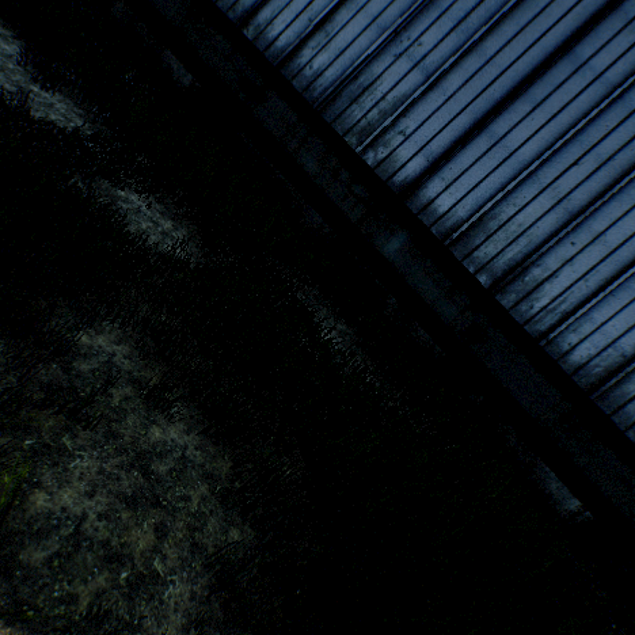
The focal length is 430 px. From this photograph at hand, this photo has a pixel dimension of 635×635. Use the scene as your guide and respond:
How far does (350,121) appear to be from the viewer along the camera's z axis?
9953mm

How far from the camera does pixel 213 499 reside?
3409mm

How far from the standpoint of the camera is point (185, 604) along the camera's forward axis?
272 centimetres

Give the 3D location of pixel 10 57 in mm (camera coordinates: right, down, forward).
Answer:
(-4307, -3634, 5974)

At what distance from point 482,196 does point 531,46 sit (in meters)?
3.29

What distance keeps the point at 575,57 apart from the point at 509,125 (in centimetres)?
186

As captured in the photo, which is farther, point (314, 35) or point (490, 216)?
point (314, 35)

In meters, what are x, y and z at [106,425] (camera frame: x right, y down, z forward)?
(-1.55, 0.79, 3.17)

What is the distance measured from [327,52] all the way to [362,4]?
1291mm

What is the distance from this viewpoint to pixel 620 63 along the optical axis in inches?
353

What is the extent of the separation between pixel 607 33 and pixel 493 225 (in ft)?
14.8

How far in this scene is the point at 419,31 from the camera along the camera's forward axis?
9676 mm

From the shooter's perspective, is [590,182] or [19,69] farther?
[590,182]

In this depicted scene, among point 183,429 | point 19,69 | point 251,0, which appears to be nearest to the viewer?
point 183,429

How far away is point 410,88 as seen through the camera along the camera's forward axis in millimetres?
9716

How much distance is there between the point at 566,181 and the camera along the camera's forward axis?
9150 mm

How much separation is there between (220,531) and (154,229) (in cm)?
385

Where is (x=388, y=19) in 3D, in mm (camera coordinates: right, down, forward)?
(1595, -6749, 9795)

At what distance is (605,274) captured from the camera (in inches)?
355

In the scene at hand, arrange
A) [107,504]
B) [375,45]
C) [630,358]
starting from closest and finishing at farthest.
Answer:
[107,504] → [630,358] → [375,45]

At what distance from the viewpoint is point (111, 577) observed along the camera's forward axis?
2.53 m

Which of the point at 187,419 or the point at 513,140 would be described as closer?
the point at 187,419

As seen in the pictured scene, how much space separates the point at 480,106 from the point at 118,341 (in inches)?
359
